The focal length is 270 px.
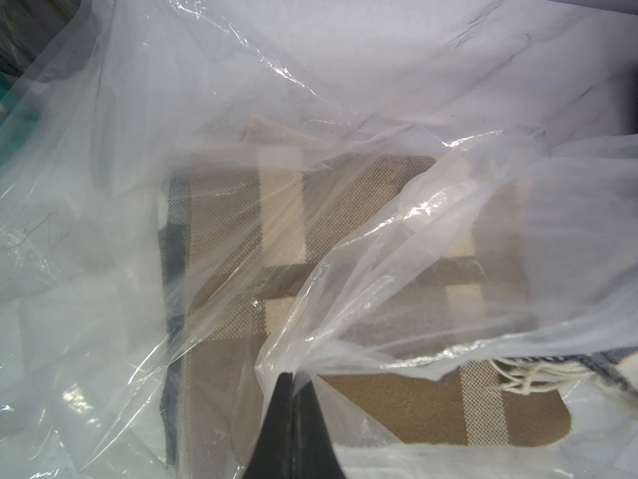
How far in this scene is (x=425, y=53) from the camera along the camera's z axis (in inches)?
12.07

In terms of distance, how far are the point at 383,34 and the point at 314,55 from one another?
0.083m

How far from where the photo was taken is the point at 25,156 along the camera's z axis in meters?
0.200

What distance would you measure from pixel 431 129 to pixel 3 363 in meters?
0.439

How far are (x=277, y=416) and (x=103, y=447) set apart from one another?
0.237 meters

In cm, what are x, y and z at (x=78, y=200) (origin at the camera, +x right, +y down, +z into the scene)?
(-20.4, -3.1, 21.0)

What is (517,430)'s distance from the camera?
217mm

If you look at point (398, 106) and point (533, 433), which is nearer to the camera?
point (533, 433)

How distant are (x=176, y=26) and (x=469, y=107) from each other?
320 mm

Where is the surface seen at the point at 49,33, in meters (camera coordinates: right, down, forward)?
(-0.212, -0.151, 0.191)

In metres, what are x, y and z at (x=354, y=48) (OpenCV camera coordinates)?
(0.036, -0.189, 0.284)

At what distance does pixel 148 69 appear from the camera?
232mm

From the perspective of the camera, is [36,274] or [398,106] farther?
[398,106]

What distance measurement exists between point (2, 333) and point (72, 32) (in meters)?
0.235

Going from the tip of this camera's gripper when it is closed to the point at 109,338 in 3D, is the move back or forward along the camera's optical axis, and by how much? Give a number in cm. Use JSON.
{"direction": "forward", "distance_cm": 11.7}

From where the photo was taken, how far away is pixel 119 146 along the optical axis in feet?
0.728

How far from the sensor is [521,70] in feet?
1.120

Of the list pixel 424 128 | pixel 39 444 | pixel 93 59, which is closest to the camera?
pixel 39 444

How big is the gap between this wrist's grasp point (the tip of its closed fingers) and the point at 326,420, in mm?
120

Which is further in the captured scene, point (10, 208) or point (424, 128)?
point (424, 128)

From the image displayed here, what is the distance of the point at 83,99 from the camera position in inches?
8.54

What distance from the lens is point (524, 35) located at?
345 millimetres

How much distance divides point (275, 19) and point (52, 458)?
0.412 m

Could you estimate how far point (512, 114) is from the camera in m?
0.335

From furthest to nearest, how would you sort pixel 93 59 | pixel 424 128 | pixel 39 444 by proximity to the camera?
1. pixel 424 128
2. pixel 93 59
3. pixel 39 444

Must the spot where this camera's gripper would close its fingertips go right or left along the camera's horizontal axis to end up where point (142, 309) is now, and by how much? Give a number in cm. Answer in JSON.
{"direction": "left", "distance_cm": 14.5}

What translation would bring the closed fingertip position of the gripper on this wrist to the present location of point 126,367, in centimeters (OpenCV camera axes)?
(-15.4, 5.1, 11.8)
